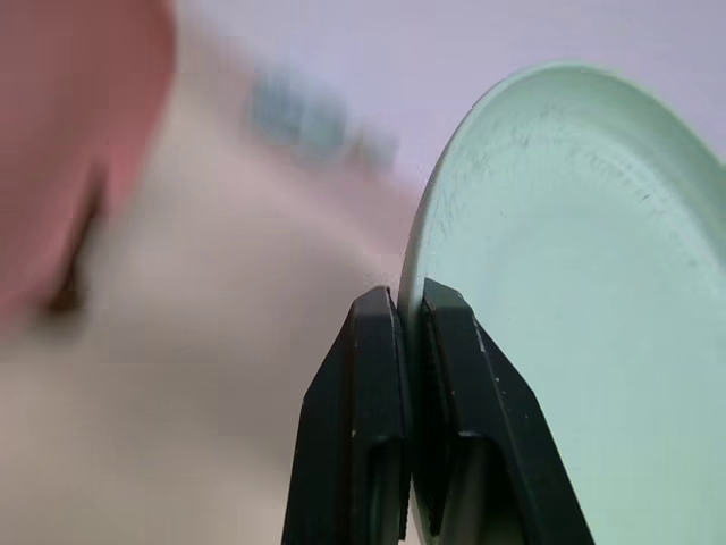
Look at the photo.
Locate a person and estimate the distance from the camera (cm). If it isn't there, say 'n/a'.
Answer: n/a
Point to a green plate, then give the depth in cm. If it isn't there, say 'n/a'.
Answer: x=567, y=284, 14cm
